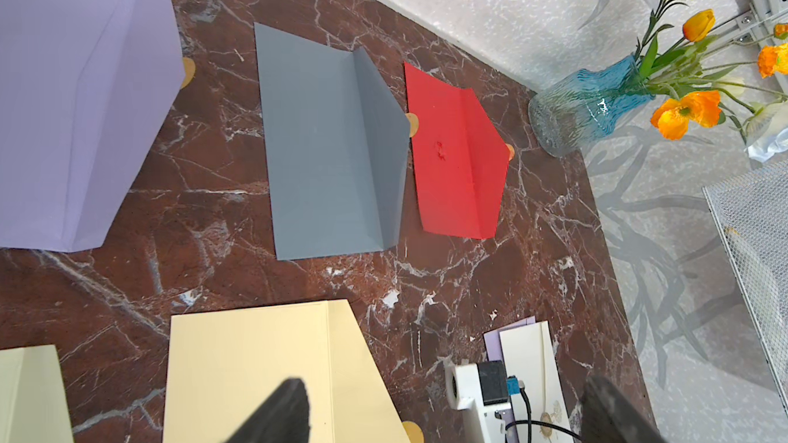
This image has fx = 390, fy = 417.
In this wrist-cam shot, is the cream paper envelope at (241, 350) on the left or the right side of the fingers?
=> left
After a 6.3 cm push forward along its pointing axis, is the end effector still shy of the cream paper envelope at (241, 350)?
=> yes
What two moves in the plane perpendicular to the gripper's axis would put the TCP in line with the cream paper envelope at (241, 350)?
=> left by 14.7 cm, then down by 14.4 cm
